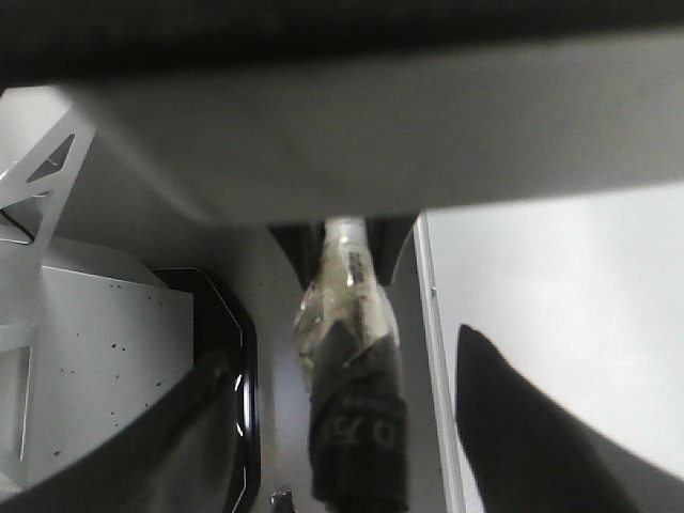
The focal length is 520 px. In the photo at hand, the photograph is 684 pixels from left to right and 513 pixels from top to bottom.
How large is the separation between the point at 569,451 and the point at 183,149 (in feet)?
0.239

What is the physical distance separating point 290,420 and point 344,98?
1.090 m

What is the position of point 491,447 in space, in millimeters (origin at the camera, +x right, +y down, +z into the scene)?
(26, 35, 91)

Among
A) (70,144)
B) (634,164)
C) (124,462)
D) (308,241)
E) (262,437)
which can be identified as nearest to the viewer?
(124,462)

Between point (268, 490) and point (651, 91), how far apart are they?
1.109 m

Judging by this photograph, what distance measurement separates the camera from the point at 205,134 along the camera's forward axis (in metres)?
0.082

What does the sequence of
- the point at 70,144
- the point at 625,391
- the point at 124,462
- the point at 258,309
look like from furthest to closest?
1. the point at 258,309
2. the point at 70,144
3. the point at 625,391
4. the point at 124,462

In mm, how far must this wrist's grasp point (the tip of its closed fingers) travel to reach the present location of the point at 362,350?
9

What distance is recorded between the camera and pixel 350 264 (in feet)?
0.476

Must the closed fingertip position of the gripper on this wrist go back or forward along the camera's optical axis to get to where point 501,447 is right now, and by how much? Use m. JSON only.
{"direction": "back", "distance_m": 0.030}

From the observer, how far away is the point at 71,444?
575 mm

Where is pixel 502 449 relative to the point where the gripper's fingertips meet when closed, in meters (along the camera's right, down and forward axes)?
(0.023, 0.001, -0.031)

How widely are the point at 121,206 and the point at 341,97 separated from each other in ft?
4.037

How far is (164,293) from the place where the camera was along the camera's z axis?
0.834m

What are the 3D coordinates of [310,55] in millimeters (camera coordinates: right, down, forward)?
(-4, -24, 68)

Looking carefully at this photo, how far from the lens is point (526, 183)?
0.329ft

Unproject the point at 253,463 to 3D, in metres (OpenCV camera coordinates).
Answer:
(-0.162, 0.418, 1.011)

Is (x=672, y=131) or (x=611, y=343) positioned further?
(x=611, y=343)

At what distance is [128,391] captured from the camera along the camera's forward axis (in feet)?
2.280

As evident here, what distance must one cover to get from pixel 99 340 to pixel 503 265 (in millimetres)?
498

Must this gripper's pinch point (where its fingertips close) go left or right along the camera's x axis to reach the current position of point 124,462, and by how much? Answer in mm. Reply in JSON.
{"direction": "left", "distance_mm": 32}

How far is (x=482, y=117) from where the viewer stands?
0.266 ft

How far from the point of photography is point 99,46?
6.5 centimetres

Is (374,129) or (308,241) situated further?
(308,241)

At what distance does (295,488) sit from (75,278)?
0.656 meters

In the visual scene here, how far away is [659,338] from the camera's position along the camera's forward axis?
0.305m

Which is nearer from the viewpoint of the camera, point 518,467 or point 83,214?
point 518,467
